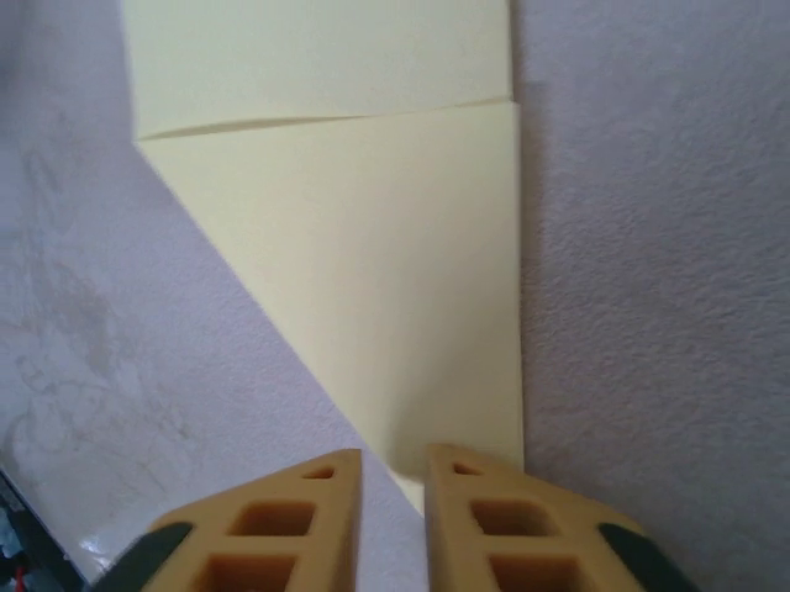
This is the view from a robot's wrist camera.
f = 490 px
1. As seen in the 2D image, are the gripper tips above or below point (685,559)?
Above
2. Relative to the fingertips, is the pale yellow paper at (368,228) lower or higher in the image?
Higher
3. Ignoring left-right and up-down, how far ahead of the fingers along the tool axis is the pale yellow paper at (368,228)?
0.017m
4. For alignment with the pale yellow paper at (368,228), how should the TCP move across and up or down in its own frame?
0.005m to the left; 0.043m up
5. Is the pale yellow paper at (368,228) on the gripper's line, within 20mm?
Nope
